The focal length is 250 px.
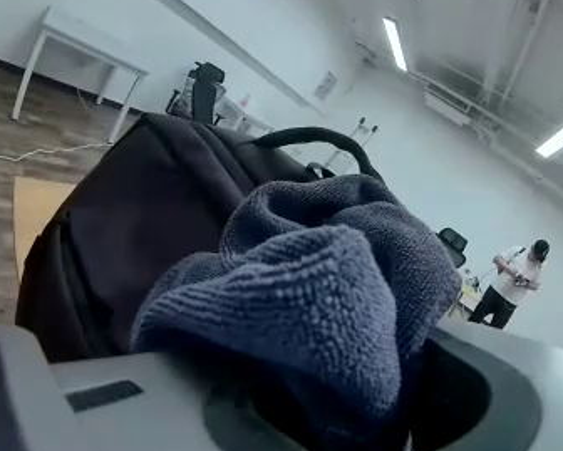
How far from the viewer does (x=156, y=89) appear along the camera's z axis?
309.5 cm

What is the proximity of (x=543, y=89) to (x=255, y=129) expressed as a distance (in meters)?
4.619

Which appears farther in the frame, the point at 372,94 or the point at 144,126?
the point at 372,94

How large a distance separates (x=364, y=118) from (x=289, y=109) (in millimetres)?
1564

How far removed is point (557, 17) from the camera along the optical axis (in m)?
0.944

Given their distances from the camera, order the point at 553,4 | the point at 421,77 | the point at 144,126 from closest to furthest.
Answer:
the point at 144,126
the point at 553,4
the point at 421,77

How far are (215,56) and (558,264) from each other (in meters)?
6.300

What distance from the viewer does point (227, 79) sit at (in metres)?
3.546

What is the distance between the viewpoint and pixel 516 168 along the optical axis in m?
2.997

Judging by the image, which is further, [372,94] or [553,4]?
[372,94]

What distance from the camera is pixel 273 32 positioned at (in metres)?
3.273

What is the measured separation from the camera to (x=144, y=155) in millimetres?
204

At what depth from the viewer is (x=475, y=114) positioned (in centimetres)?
308.9

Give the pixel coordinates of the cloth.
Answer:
(299,299)

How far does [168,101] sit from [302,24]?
2.319 metres

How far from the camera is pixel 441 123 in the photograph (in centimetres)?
380.6

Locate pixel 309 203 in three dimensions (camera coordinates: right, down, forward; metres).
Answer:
(0.012, -0.010, 0.117)

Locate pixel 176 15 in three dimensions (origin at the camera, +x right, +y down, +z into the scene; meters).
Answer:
(-1.427, -2.316, 2.506)
